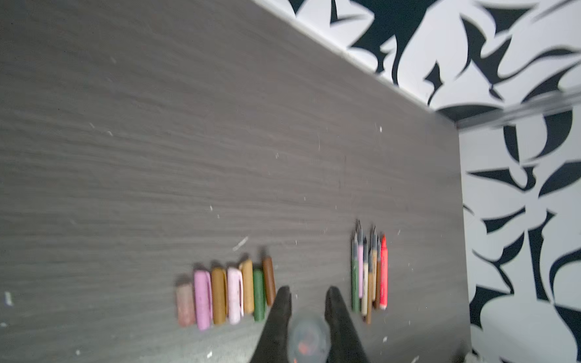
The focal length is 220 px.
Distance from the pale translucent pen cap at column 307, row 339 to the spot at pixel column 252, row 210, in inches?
9.6 in
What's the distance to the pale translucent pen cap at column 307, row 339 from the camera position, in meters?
0.066 m
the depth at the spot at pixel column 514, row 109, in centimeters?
58.6 cm
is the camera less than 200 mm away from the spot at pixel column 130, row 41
no
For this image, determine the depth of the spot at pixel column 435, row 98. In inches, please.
23.2 in
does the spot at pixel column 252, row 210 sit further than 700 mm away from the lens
no
